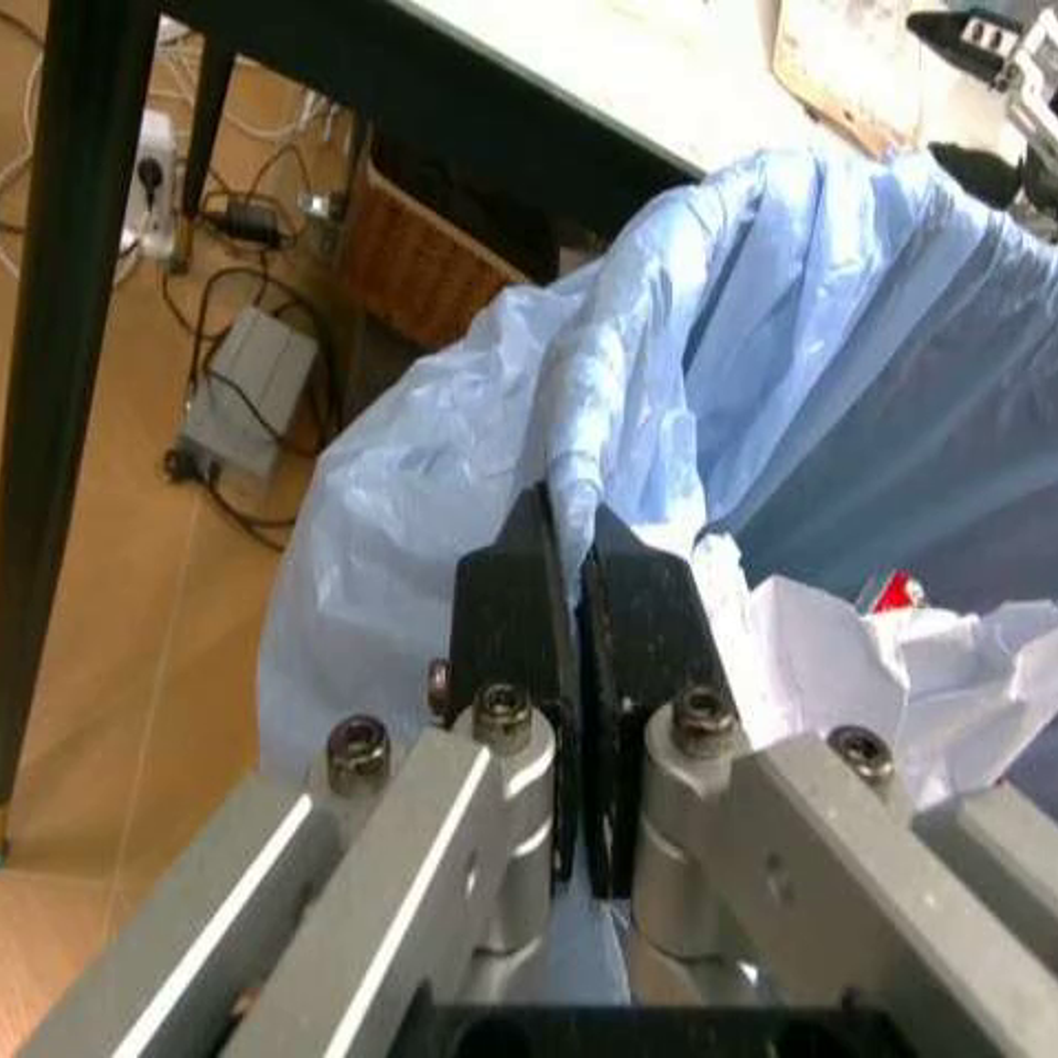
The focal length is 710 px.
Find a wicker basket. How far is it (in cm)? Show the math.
Location: (415, 270)
Edges: (369, 309), (443, 218)
Span in pixels = sqrt((443 - 369)**2 + (309 - 218)**2) = 117 px
Real span ~ 17.1 cm
Distance = focal length * real span / span in pixels = 710 * 17.1 / 117 = 103.8 cm
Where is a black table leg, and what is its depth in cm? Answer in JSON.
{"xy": [62, 247], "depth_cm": 38.4}
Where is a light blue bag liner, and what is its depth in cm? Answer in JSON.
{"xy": [823, 362], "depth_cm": 21.4}
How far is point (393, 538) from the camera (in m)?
0.161
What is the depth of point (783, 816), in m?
0.073
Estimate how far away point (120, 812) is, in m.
0.797
